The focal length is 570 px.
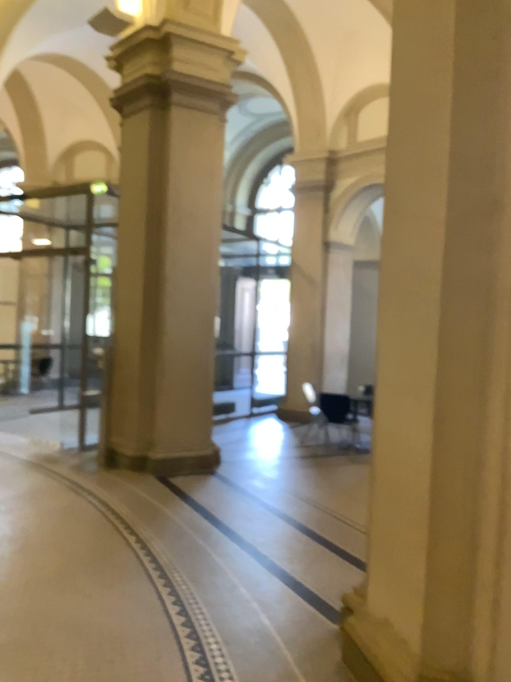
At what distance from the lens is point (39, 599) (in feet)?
10.7

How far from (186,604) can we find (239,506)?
1.73 metres

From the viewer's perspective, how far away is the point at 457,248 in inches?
89.1

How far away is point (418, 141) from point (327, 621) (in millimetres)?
2542

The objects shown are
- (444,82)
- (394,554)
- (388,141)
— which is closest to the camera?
(444,82)

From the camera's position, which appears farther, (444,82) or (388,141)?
(388,141)

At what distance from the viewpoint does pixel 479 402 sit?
2211 millimetres

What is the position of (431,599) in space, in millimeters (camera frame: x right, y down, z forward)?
(700, 1051, 2268)

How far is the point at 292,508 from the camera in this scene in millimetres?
4977

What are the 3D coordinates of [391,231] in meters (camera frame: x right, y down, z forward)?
(0.63, -0.47, 2.65)

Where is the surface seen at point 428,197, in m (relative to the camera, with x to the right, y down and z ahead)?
(0.72, -0.57, 2.38)

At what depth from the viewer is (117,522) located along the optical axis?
4488 mm

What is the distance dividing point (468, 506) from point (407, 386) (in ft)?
1.77

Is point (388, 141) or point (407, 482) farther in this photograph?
point (388, 141)

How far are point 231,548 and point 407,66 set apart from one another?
325cm

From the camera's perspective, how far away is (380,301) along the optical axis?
2.73 m

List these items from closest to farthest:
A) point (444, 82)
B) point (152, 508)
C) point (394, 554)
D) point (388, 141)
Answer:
point (444, 82), point (394, 554), point (388, 141), point (152, 508)

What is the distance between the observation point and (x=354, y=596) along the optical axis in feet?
9.20

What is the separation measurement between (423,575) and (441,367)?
828 mm

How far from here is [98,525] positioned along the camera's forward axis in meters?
4.41

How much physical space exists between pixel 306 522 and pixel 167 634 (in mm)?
1952

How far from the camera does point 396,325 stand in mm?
2588
